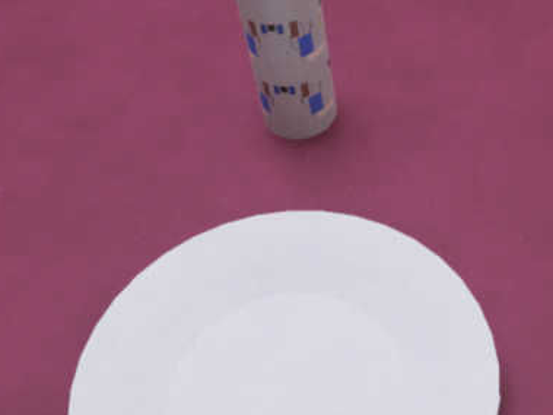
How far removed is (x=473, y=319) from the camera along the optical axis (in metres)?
0.52

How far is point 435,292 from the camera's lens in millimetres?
539

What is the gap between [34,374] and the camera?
22.39 inches

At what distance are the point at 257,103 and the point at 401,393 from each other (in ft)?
0.88

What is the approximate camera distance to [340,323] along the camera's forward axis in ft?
1.81

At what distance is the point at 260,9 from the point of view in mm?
571

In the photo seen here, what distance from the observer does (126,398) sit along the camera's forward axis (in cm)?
53.4

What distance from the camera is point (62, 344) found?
22.83 inches

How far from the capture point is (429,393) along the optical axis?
0.51m

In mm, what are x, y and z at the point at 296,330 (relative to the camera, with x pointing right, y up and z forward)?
(12, -75, 553)

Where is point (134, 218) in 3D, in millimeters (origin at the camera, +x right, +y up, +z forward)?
(-96, -8, 637)

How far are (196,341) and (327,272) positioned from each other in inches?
3.59

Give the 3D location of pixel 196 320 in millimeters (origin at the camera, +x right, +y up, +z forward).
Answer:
(-49, -70, 567)

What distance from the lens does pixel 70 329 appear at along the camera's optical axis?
1.922ft
